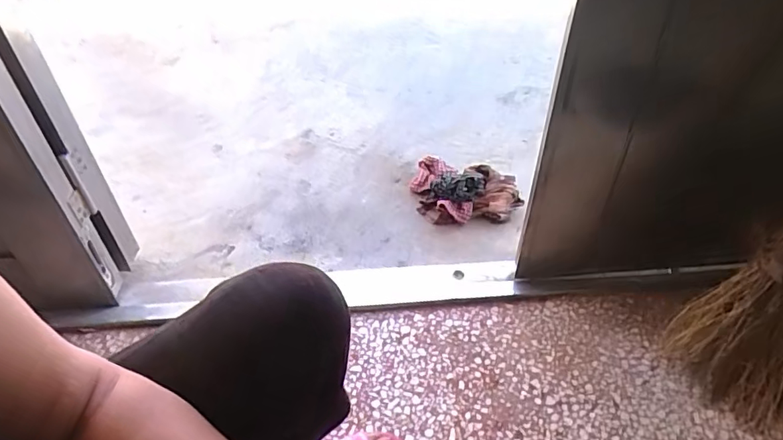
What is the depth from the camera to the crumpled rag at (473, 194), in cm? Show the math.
Edges: (409, 186), (523, 204)
True size across the view ≈ 28.8 cm
Apparent size = √((523 − 409)² + (204 − 186)²) = 115 px
Focal length ≈ 500 px
Depth = focal length × true size / apparent size = 500 × 28.8 / 115 = 125.2 cm
